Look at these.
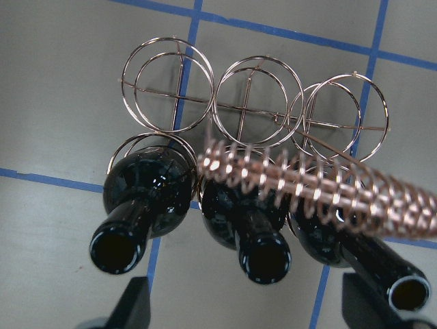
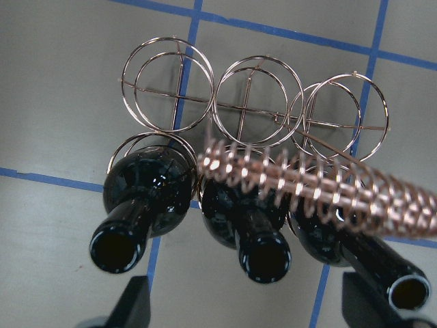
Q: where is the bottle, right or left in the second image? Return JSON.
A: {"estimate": "left"}
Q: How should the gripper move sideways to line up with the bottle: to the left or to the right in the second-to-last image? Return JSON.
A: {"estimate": "left"}
